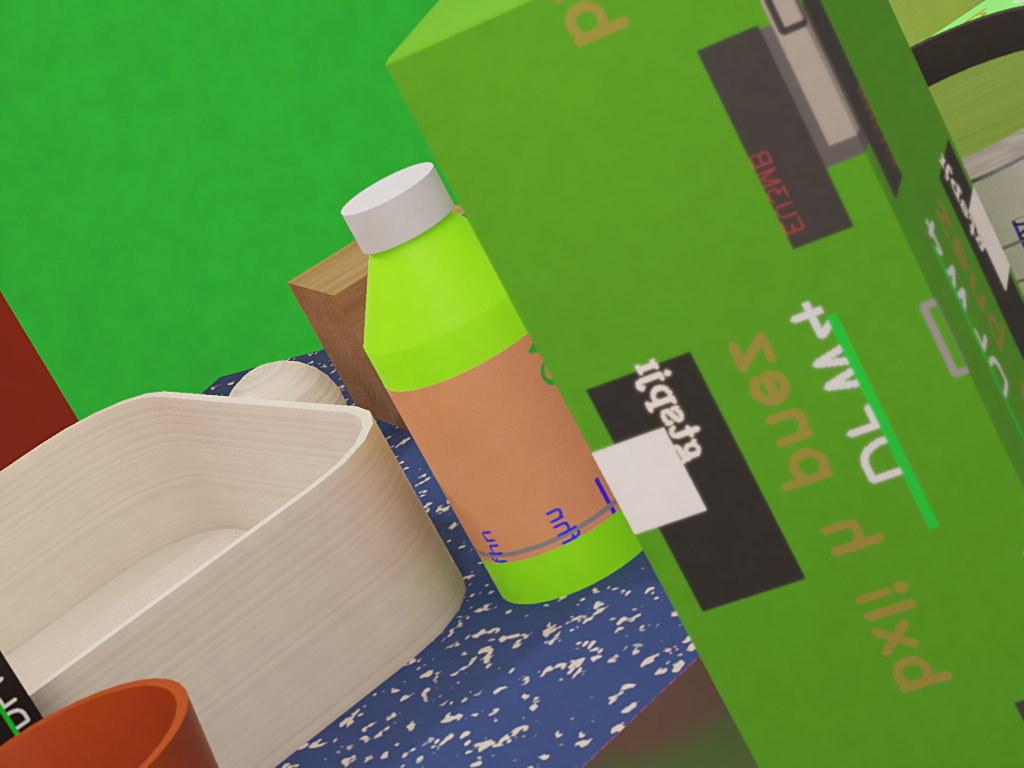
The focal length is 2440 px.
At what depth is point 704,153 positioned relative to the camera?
0.425 meters

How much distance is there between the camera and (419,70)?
43.1cm

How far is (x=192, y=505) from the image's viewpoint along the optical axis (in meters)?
0.921

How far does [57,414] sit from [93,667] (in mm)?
546

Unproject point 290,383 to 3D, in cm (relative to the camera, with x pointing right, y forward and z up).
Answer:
(-8.2, 90.5, 0.0)

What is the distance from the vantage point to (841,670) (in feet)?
1.523

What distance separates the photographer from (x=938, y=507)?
17.48 inches

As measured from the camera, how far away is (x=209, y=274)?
426.1 cm

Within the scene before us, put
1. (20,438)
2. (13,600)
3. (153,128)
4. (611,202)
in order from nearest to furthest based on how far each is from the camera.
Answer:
(611,202) < (13,600) < (20,438) < (153,128)

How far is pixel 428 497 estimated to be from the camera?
0.851 meters

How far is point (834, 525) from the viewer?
0.451 metres

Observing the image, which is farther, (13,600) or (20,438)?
(20,438)

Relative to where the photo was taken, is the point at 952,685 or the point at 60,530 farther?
the point at 60,530

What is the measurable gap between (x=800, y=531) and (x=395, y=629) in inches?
11.51

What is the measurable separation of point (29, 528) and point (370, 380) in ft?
0.458

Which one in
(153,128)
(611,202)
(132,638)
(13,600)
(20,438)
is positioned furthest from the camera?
(153,128)

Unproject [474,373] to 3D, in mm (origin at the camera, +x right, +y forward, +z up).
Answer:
(-11, 695, 3)

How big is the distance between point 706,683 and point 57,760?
0.527ft

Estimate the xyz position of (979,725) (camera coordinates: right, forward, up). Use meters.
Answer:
(0.089, 0.462, -0.065)

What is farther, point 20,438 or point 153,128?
point 153,128

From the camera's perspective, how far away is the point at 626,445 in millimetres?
454

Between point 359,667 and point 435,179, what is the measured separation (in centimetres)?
14.6

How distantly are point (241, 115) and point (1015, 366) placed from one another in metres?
3.869
